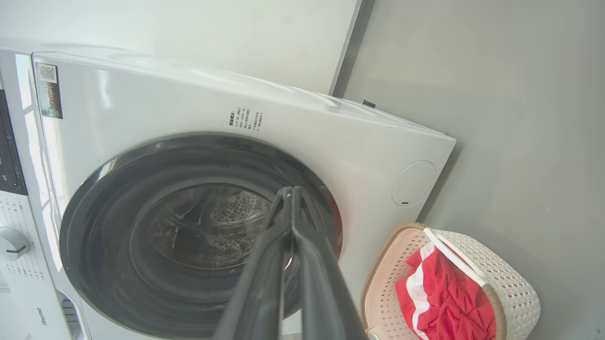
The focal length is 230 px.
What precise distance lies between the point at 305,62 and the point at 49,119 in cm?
72.6

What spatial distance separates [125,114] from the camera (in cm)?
30.6

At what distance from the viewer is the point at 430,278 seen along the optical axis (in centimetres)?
42.3

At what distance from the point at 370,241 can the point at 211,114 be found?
40.3 cm

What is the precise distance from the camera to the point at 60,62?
263 millimetres

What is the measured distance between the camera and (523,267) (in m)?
0.346

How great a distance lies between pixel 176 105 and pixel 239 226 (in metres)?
0.267

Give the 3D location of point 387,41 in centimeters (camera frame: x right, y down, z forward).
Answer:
(27.3, -47.4, 73.8)

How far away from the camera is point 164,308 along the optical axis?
0.478 meters

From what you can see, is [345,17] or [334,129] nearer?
[334,129]

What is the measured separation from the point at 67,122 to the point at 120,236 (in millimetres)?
192

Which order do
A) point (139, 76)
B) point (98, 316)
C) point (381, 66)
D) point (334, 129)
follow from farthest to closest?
point (381, 66) → point (98, 316) → point (334, 129) → point (139, 76)

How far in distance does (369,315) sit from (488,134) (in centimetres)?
44.2

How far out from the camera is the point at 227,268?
1.738 feet

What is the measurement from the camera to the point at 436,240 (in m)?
0.363

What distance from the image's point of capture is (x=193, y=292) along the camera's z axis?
50.6cm

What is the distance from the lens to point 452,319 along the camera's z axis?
1.240ft

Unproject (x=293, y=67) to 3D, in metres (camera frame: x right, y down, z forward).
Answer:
(-0.033, -0.430, 0.818)

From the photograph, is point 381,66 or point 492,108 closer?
point 492,108

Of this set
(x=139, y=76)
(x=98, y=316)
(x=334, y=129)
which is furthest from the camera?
(x=98, y=316)

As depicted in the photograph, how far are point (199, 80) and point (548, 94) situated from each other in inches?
20.46

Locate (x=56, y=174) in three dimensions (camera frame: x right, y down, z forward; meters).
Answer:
(-0.355, -0.020, 0.320)

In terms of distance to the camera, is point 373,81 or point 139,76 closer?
point 139,76
